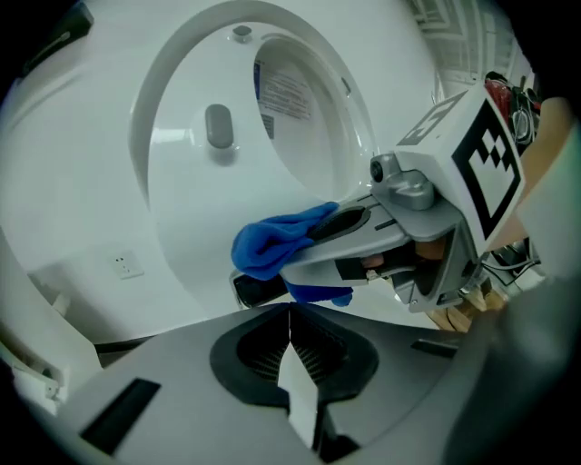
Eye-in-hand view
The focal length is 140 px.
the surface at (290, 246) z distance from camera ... 12cm
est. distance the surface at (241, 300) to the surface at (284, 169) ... 21cm
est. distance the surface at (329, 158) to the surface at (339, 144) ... 6cm
